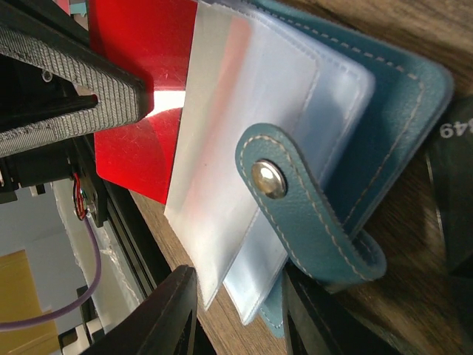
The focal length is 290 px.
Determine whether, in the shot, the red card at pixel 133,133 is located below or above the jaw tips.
The red card at pixel 133,133 appears above the jaw tips in the shot.

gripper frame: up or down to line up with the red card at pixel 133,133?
To aim directly at the red card at pixel 133,133, the end effector must shift, in its own frame, up.

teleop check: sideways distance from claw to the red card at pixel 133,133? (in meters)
To be in line with the red card at pixel 133,133, the fingertips should slide 0.042m to the left.

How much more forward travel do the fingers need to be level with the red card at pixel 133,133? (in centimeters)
The axial distance from the jaws to the red card at pixel 133,133 is 3.8cm.

